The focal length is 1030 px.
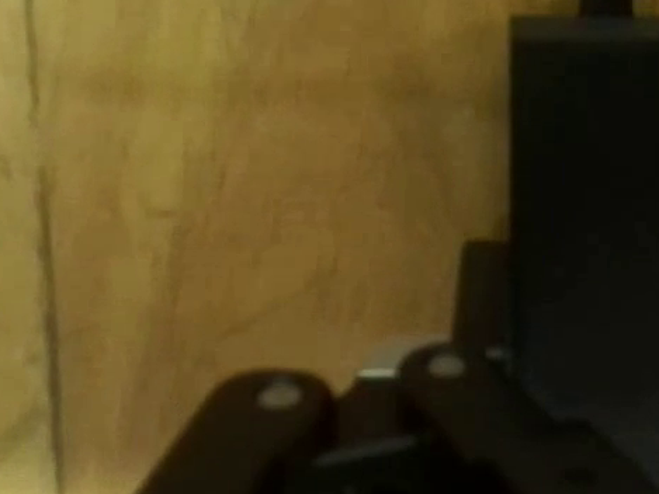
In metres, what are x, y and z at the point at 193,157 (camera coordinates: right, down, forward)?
(-0.021, -0.014, 0.171)

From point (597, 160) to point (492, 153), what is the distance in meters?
0.027

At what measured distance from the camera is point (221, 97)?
6.51 inches

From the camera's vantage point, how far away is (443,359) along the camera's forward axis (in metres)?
0.124

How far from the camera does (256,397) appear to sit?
118mm

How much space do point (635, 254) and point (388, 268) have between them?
0.045 m

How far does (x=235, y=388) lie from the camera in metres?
0.121

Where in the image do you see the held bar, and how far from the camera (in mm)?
(633, 211), 140 mm

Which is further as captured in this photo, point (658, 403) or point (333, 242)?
point (333, 242)

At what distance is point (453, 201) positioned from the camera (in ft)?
0.545

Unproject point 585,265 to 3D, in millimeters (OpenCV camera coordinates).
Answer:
(36, 3, 144)

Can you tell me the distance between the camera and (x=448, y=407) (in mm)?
115

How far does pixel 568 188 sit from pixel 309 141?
0.148 ft

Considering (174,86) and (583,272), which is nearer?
(583,272)

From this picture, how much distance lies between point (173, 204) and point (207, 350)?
1.06 inches

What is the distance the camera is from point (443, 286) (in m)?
0.173

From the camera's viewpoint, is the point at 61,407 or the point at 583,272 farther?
the point at 61,407

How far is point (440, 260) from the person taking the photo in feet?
0.561
